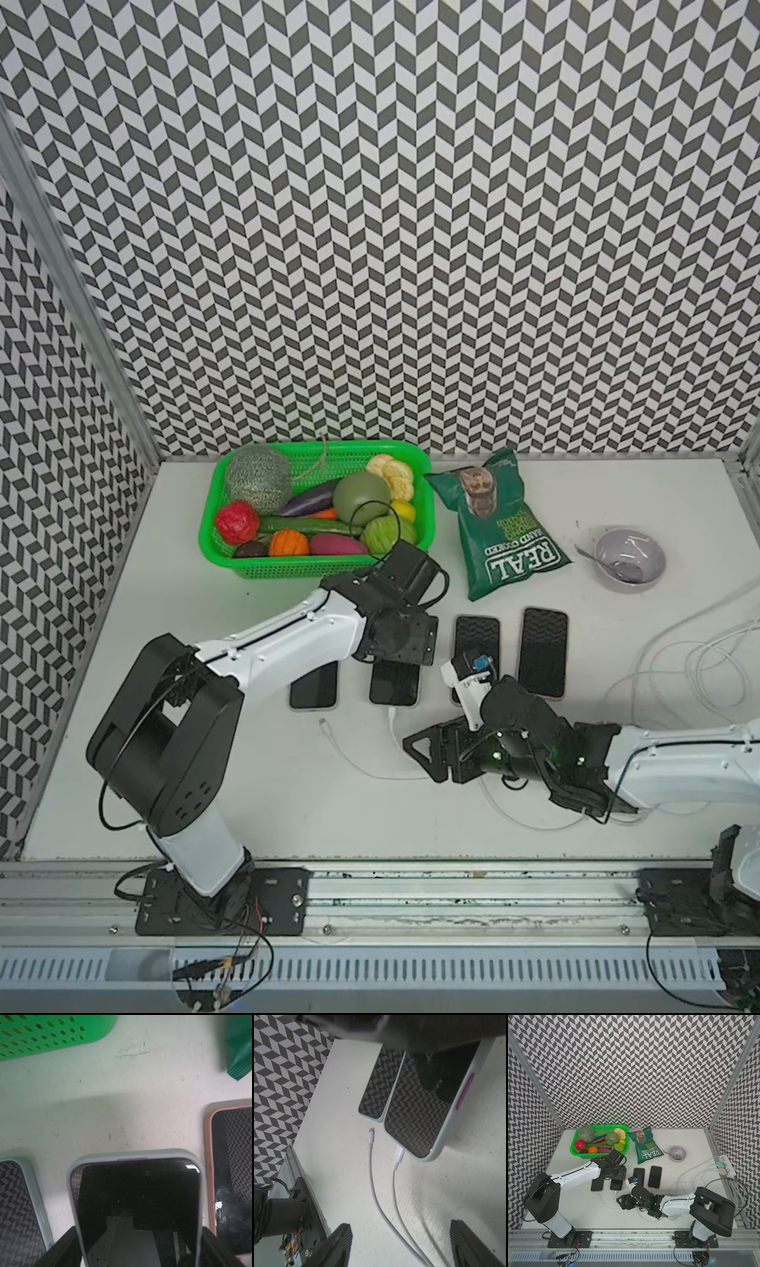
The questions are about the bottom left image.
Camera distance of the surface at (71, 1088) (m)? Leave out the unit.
0.143
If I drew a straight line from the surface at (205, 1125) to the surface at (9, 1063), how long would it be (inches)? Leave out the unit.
8.1
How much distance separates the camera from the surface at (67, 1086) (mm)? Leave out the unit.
143
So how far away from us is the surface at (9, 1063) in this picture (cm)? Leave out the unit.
14.1
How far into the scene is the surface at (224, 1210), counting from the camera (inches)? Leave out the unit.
5.9
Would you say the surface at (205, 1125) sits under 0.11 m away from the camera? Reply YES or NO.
NO
